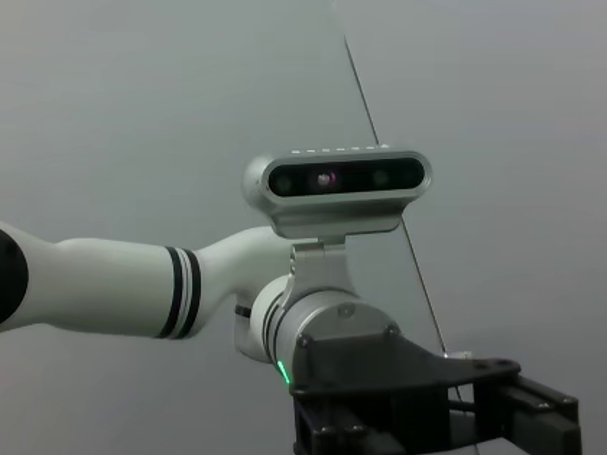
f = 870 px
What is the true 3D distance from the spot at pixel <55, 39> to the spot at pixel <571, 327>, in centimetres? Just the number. 49.4
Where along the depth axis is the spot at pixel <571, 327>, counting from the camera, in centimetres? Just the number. 74.5
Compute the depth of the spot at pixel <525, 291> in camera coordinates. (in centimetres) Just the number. 74.6
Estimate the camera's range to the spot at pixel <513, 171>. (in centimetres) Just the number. 74.6
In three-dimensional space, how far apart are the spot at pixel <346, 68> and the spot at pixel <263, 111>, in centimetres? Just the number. 7.9
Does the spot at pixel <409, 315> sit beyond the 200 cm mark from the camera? No
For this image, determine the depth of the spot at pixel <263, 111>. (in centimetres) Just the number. 73.9
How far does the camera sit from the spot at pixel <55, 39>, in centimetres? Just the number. 72.6
